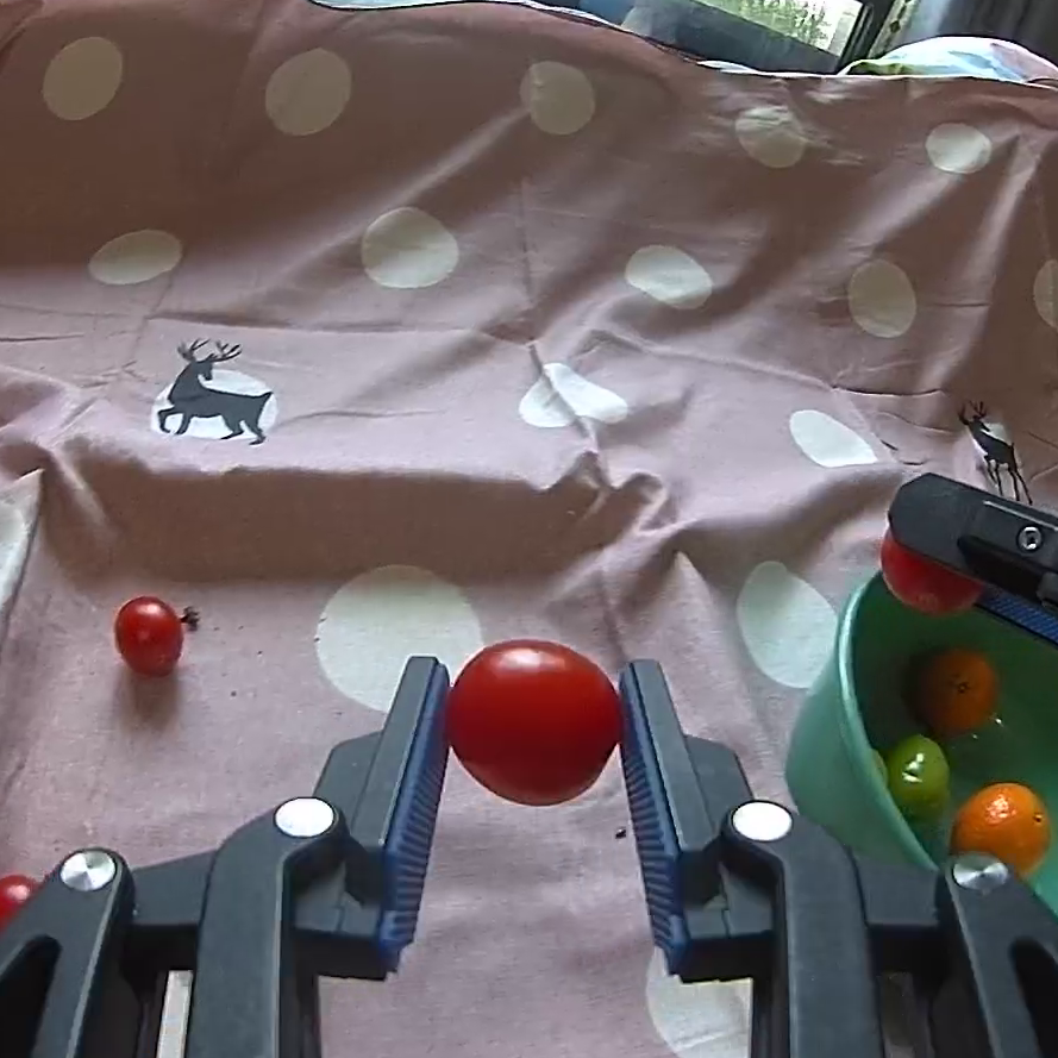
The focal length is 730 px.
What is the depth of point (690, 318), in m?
0.523
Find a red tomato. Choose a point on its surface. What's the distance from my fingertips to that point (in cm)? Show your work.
Where the fingertips would meet: at (541, 689), depth: about 13.1 cm
Red tomato: at (532, 721), depth: about 10.8 cm
Forward = object depth - fingertip depth = 10.8 - 13.1 = -2.3 cm
Right of the fingertips: about -0.1 cm
Down from the fingertips: about -0.1 cm
Total distance = sqrt(forward^2 + right^2 + down^2) = sqrt((-2.3)^2 + (-0.1)^2 + (-0.1)^2) = 2.3 cm
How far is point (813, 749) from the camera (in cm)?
23.1
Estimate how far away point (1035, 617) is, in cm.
14.2
